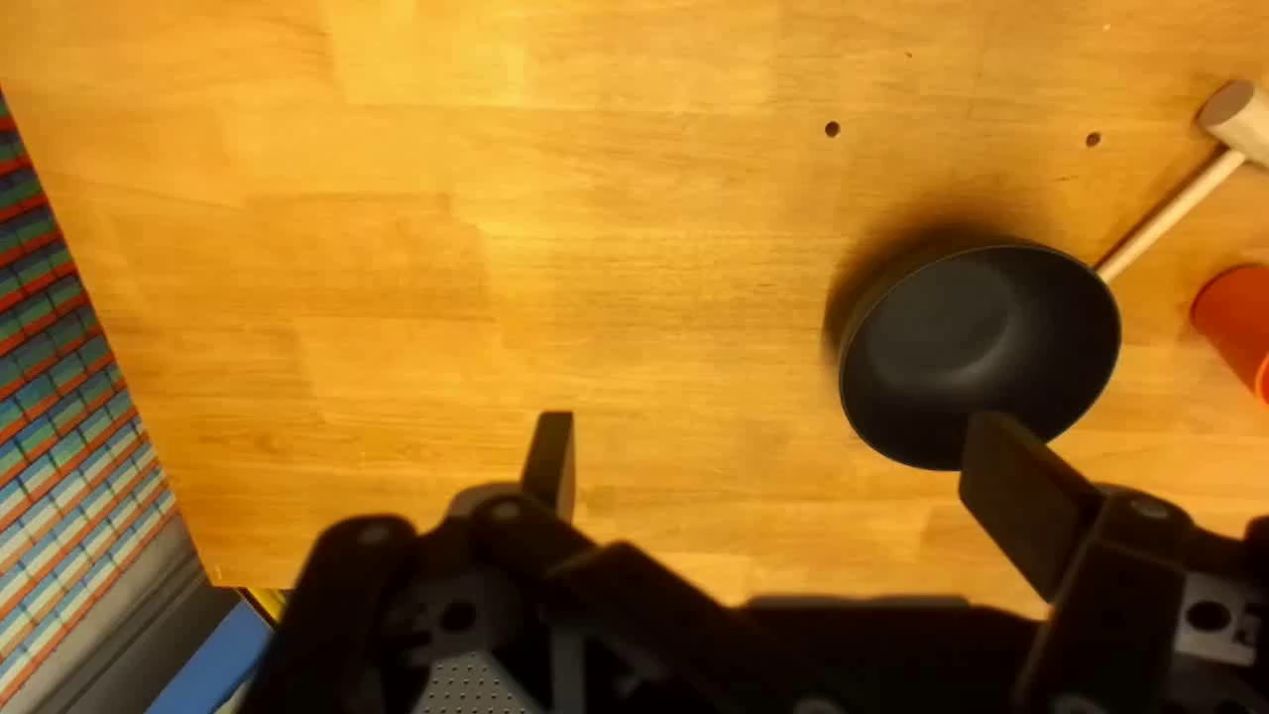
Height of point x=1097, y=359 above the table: 5.6 centimeters.
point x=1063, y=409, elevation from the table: 5.6 centimeters.
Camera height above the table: 45.7 centimeters.
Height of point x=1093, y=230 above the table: 0.0 centimeters.
